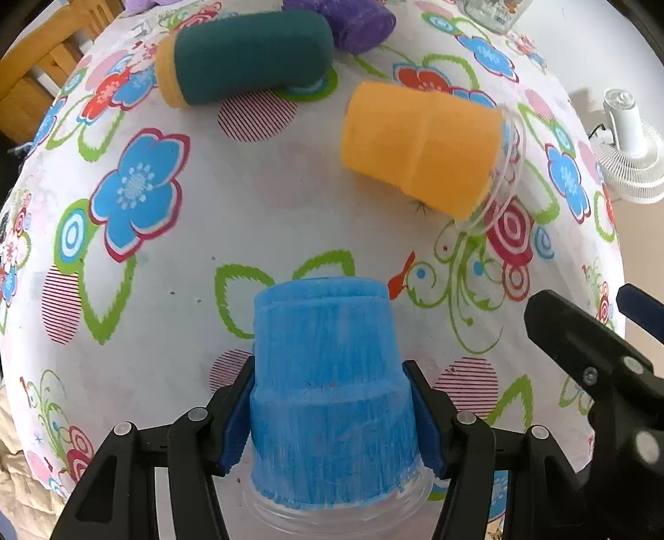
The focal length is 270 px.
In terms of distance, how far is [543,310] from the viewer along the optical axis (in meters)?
0.068

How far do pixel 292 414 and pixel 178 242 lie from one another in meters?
0.118

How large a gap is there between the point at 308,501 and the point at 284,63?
0.205 m

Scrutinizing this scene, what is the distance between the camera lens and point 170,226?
0.453 feet

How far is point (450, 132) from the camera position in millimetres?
99

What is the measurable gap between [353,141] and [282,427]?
0.391 ft

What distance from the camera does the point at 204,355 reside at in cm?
13.0

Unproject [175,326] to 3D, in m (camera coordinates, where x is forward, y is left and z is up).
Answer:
(0.130, 0.087, -0.030)

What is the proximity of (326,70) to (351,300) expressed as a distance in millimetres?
153

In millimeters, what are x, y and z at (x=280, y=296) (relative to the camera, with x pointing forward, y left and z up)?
(83, 16, -8)

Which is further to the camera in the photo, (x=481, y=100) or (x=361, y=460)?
(x=481, y=100)

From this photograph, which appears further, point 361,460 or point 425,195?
point 425,195

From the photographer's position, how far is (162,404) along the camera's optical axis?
122 millimetres

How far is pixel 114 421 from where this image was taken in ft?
0.373

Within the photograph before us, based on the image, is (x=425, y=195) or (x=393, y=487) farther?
(x=425, y=195)

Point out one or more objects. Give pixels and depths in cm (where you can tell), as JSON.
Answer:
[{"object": "dark green cup", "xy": [248, 55]}, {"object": "glass jar", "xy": [494, 4]}, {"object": "purple cup", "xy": [348, 19]}, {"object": "orange cup", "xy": [427, 151], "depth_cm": 10.6}, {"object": "blue cup", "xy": [329, 395], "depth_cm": 7.0}, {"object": "small white fan", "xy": [632, 149]}]

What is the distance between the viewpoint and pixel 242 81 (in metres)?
0.131

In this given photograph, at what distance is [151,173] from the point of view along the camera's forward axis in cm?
14.1
